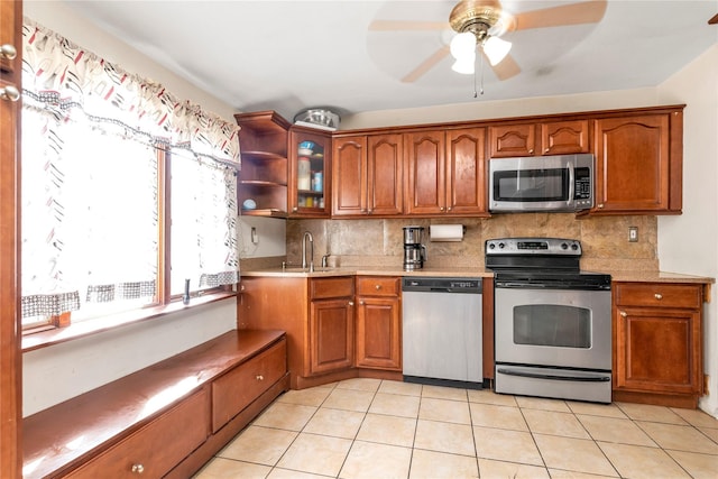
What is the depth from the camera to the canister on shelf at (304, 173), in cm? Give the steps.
Opposite edges: (304, 156), (304, 190)
True span parallel to the image plane: about 30.5 cm
Apparent span = 190 - 156 = 34 px
Focal length: about 340 px
Depth = focal length * true span / apparent span = 340 * 30.5 / 34 = 305.0 cm
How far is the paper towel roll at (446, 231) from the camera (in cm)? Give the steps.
Opposite edges: (429, 233), (464, 232)
True span parallel to the image plane: about 31.9 cm
Apparent span = sqrt((464 - 429)^2 + (233 - 232)^2) = 35 px
Depth = focal length * true span / apparent span = 340 * 31.9 / 35 = 309.9 cm
